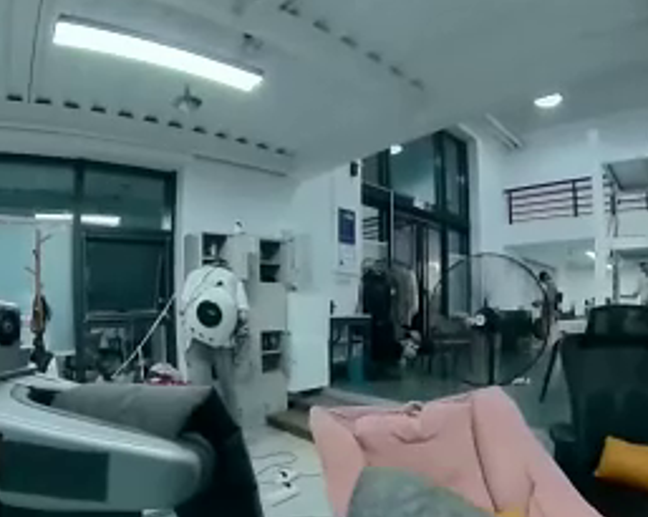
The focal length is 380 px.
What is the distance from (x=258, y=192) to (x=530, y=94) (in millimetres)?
2915

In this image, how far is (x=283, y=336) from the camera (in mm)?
3868

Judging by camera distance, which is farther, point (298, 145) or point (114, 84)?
point (298, 145)

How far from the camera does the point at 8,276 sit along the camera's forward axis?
10.131 feet

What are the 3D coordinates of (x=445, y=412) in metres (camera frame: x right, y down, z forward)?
(0.350, 0.438, 1.001)

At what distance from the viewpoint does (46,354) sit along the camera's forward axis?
2.290m

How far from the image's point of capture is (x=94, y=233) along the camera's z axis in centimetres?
355.9

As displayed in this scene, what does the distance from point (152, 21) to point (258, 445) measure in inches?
126.72

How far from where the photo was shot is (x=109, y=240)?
3.665m

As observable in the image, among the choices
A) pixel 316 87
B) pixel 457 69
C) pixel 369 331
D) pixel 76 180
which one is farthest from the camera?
pixel 369 331

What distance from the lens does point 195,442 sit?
0.146m

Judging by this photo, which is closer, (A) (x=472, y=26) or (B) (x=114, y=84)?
(A) (x=472, y=26)

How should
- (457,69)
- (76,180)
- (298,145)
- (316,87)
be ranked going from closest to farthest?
1. (457,69)
2. (316,87)
3. (76,180)
4. (298,145)

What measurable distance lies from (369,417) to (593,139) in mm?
1758

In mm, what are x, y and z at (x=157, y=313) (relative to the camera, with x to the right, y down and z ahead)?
(-1762, 536, 3870)

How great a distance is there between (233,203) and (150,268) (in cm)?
111.6

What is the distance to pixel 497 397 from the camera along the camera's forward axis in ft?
3.426

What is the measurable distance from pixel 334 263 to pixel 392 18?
3.147m

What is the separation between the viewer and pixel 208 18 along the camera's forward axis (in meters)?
2.283

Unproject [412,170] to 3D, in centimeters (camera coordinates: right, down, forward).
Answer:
(151.7, -157.5, 665.5)

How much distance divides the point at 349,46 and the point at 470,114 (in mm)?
1080

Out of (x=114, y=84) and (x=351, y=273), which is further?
(x=351, y=273)

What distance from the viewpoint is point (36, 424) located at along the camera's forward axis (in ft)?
0.363
